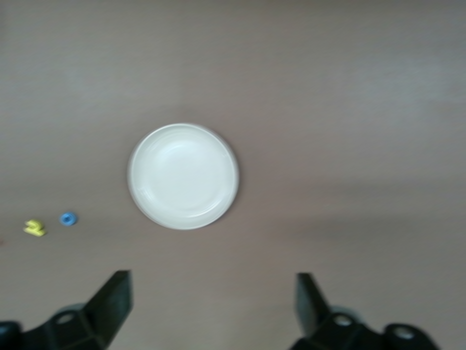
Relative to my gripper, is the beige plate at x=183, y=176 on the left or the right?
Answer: It's left for the beige plate at x=183, y=176.
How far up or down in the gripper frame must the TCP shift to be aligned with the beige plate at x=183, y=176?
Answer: 0.6 inches up.
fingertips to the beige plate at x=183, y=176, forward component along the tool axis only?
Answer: Around 15.1 inches forward.
